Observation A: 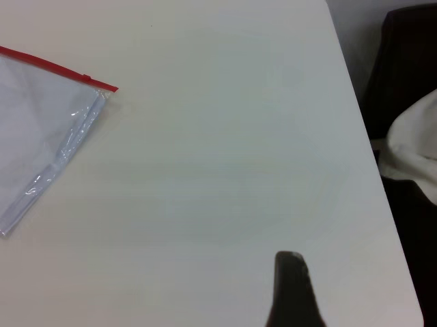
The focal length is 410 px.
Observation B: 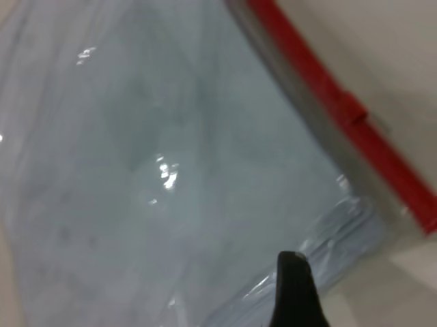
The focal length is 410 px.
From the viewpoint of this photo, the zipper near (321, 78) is 17cm away.
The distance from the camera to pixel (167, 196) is 22cm.
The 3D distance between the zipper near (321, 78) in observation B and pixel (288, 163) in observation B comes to 4cm.
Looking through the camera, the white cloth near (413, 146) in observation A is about 77cm away.
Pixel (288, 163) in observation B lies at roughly 19cm from the camera.
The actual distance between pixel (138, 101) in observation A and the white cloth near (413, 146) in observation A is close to 51cm.
